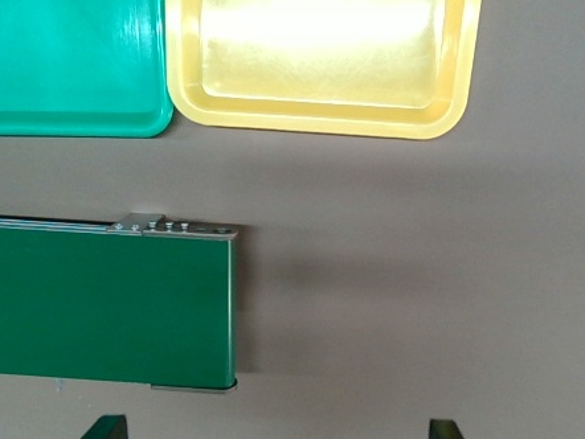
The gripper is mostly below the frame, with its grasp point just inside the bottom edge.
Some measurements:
1. Sideways and up-down adjustment to point the claw at the yellow tray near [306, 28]?
a. 4 millimetres to the right / 219 millimetres down
b. 4 millimetres to the right / 219 millimetres up
b. 4 millimetres to the right / 219 millimetres up
2. How far away along the pointing direction is the yellow tray from the gripper fingertips?
a. 41 millimetres
b. 162 millimetres
c. 82 millimetres
d. 322 millimetres
d. 322 millimetres
